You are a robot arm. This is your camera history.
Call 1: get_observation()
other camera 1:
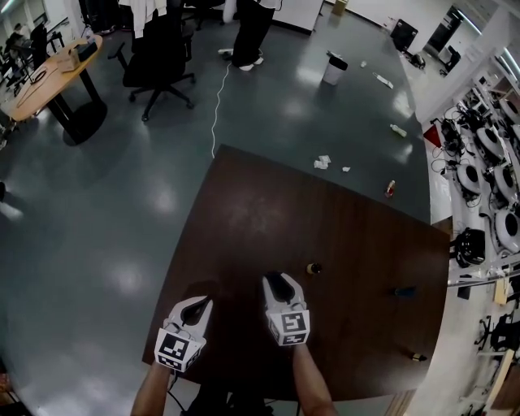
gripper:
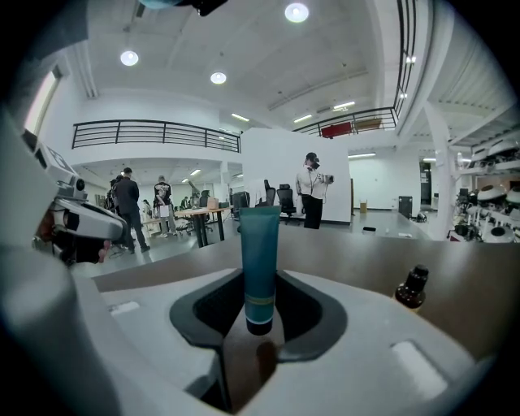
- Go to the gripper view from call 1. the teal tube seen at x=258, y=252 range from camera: 0.09 m
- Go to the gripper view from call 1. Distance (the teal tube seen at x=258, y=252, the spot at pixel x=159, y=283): 0.23 m
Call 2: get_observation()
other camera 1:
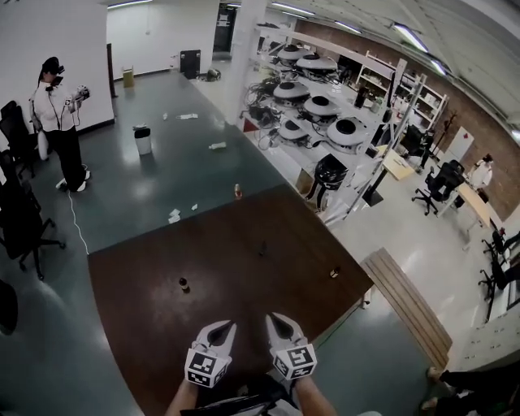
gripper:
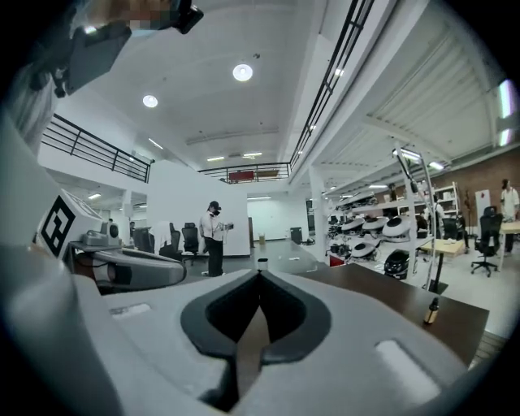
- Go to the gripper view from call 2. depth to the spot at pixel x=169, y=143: 4.87 m
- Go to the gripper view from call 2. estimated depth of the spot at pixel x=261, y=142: 6.96 m
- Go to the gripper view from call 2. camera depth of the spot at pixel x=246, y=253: 3.57 m
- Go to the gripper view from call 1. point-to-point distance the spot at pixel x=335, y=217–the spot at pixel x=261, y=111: 6.60 m
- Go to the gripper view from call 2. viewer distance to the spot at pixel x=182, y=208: 3.55 m
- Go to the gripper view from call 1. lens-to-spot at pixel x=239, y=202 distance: 4.25 m
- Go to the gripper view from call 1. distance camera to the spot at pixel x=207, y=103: 3.77 m
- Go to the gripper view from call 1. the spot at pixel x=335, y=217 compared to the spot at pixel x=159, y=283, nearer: the spot at pixel x=159, y=283
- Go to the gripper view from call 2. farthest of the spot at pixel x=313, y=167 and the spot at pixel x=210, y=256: the spot at pixel x=313, y=167
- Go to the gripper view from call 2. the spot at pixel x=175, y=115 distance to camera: 3.93 m
